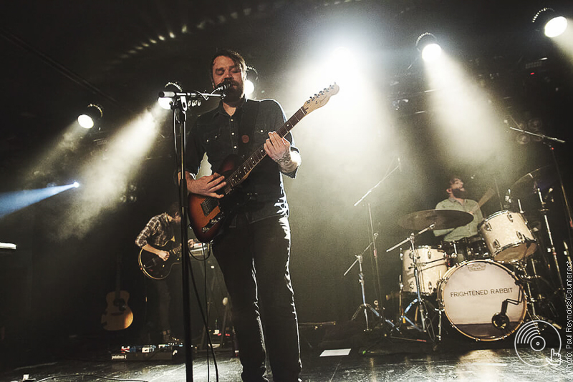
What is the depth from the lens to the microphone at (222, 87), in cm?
202.0
